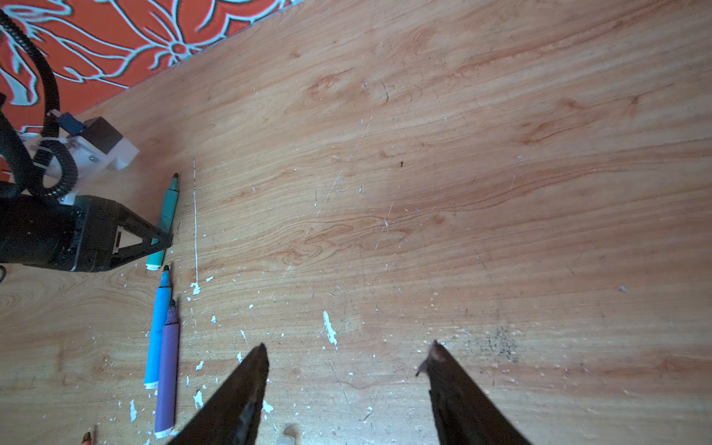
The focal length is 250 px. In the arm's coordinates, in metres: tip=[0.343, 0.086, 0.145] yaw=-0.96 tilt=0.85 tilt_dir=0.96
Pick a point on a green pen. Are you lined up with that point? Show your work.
Green pen: at (154, 261)
Spot straight below the gripper: (400, 326)
Offset right in the image ≈ -0.299 m
Offset up in the image ≈ 0.065 m
Image right, in the arm's axes = (cos(yaw), sin(yaw)) = (cos(-0.96), sin(-0.96)) = (0.574, -0.819)
Image up, in the arm's axes = (-sin(yaw), cos(yaw)) = (0.819, 0.574)
Move = offset right × image right + offset up × image up = -0.299 × (0.574, -0.819) + 0.065 × (0.819, 0.574) = (-0.118, 0.282) m
New position = tip + move = (0.343, 0.086) + (-0.118, 0.282) = (0.225, 0.368) m
Distance to move = √((-0.118)² + 0.282²) = 0.306 m
Lined up (within 0.02 m)? 0.306 ≥ 0.02, so no
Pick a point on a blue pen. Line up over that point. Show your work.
Blue pen: at (164, 289)
Spot straight below the gripper: (400, 326)
Offset right in the image ≈ -0.269 m
Offset up in the image ≈ 0.033 m
Image right, in the arm's axes = (cos(yaw), sin(yaw)) = (cos(-0.96), sin(-0.96)) = (0.574, -0.819)
Image up, in the arm's axes = (-sin(yaw), cos(yaw)) = (0.819, 0.574)
Move = offset right × image right + offset up × image up = -0.269 × (0.574, -0.819) + 0.033 × (0.819, 0.574) = (-0.127, 0.239) m
New position = tip + move = (0.343, 0.086) + (-0.127, 0.239) = (0.216, 0.325) m
Distance to move = √((-0.127)² + 0.239²) = 0.271 m
Lined up before the move (within 0.02 m)? 0.271 ≥ 0.02, so no
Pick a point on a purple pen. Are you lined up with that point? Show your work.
Purple pen: at (169, 346)
Spot straight below the gripper: (400, 326)
Offset right in the image ≈ -0.249 m
Offset up in the image ≈ -0.023 m
Image right, in the arm's axes = (cos(yaw), sin(yaw)) = (cos(-0.96), sin(-0.96)) = (0.574, -0.819)
Image up, in the arm's axes = (-sin(yaw), cos(yaw)) = (0.819, 0.574)
Move = offset right × image right + offset up × image up = -0.249 × (0.574, -0.819) + (-0.023) × (0.819, 0.574) = (-0.162, 0.191) m
New position = tip + move = (0.343, 0.086) + (-0.162, 0.191) = (0.181, 0.277) m
Distance to move = √((-0.162)² + 0.191²) = 0.250 m
Lined up (within 0.02 m)? 0.250 ≥ 0.02, so no
